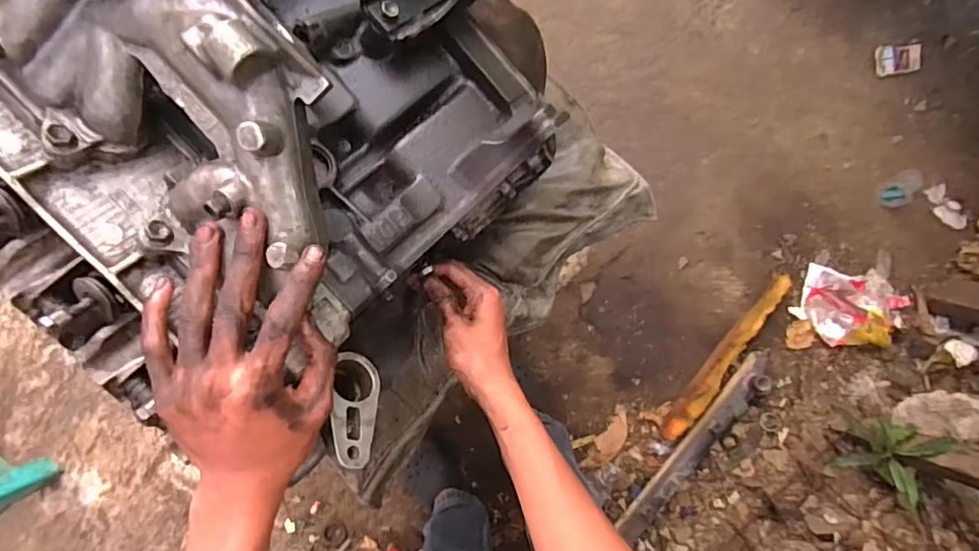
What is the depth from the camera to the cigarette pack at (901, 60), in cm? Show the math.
Edges: (874, 62), (922, 58)
Actual size across the view ≈ 10.6 cm
Size in the image = √((922 - 874)² + (62 - 58)²) = 48 px
Focal length ≈ 550 px
Depth = focal length × actual size / size in the image = 550 × 10.6 / 48 = 121.5 cm
